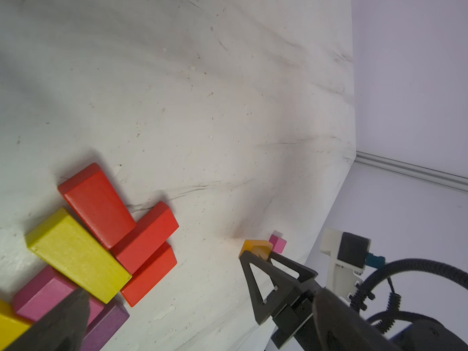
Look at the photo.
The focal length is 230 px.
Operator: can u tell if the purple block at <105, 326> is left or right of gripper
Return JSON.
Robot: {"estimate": "left"}
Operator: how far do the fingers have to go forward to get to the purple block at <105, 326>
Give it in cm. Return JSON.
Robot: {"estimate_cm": 6.0}
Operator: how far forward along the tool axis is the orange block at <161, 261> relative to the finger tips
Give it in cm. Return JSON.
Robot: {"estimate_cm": 10.4}
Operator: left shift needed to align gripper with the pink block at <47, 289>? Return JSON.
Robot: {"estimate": true}
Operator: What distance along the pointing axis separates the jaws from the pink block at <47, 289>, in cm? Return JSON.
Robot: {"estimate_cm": 4.2}
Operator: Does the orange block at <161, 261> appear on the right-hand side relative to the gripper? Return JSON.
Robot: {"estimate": false}
